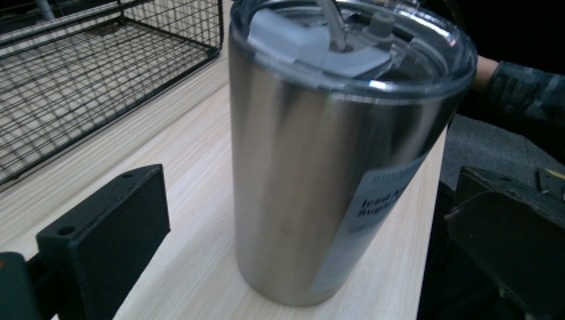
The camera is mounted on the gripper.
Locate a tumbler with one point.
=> column 313, row 166
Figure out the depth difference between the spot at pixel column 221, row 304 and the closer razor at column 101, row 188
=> Not in the image.
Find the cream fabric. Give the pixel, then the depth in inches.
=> No cream fabric in view.
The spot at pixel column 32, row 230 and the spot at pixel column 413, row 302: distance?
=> 10.8 inches.
